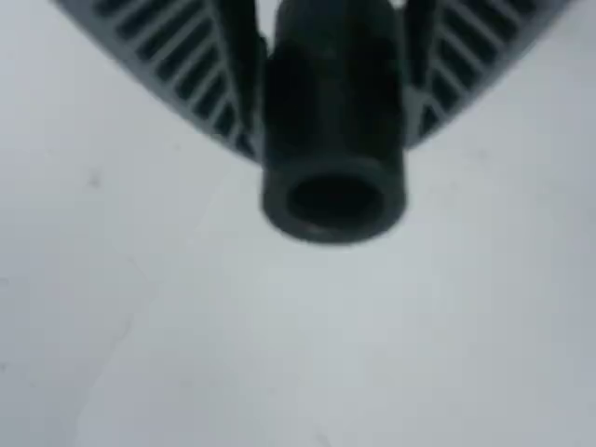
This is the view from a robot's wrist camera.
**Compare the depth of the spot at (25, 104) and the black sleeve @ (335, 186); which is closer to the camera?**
It looks like the black sleeve @ (335, 186) is nearer.

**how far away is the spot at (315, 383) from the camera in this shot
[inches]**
It's about 10 in away.

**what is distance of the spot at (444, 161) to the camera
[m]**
The camera is 0.23 m from the spot at (444, 161).

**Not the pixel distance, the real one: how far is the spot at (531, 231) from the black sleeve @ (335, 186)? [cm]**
The distance is about 20 cm.

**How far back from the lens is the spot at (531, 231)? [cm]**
The depth is 24 cm.

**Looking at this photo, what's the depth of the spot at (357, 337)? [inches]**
Approximately 9 in.

